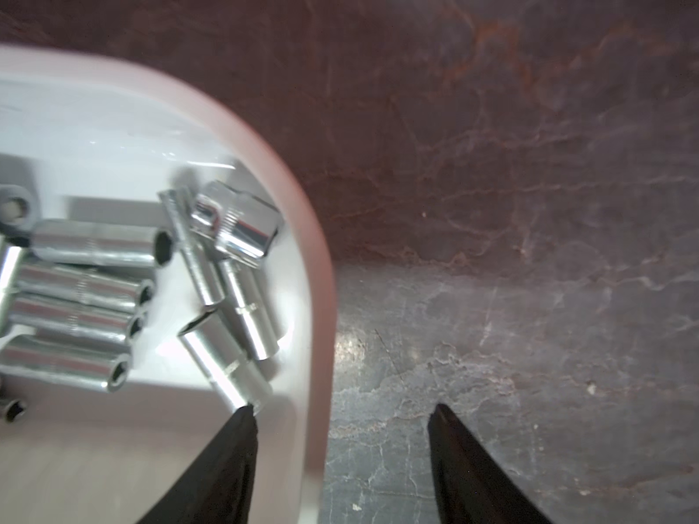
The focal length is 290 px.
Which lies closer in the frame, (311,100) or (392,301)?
(311,100)

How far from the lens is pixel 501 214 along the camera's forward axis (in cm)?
12.8

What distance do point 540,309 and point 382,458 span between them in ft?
0.353

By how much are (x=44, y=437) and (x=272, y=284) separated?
0.464 feet

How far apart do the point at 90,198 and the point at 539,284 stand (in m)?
0.199

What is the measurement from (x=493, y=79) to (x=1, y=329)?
0.231m

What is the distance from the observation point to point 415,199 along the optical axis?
125mm

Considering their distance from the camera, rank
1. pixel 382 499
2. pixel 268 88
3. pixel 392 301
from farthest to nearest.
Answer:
pixel 382 499, pixel 392 301, pixel 268 88

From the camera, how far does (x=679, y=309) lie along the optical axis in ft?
0.470

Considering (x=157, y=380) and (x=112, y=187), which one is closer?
(x=112, y=187)

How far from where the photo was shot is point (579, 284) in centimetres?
13.8

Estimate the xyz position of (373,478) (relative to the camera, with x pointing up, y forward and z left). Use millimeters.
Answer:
(-111, 165, -13)

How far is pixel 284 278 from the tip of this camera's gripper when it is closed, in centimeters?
6.1

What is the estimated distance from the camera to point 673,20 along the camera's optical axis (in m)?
0.112

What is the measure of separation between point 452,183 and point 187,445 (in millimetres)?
177

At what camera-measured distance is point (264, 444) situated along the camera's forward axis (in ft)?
0.450

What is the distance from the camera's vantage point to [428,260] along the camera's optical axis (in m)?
0.132

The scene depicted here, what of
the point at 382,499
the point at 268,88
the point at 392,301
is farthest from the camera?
the point at 382,499

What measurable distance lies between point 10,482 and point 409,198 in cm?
21.6

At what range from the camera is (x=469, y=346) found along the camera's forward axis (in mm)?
145

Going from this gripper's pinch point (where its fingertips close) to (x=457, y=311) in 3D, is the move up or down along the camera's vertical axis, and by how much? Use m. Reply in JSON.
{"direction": "up", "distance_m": 0.028}

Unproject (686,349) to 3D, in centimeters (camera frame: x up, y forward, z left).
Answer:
(-4.0, 14.9, -16.3)

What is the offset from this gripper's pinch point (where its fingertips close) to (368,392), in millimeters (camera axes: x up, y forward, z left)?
(-12, 54, -12)

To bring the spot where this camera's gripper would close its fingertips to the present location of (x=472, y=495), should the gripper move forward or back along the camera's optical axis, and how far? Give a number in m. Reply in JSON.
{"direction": "back", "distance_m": 0.028}

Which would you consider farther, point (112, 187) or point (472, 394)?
point (472, 394)

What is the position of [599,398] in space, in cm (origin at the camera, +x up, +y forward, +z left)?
(-6.4, 15.5, -12.6)

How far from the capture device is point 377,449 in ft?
0.523
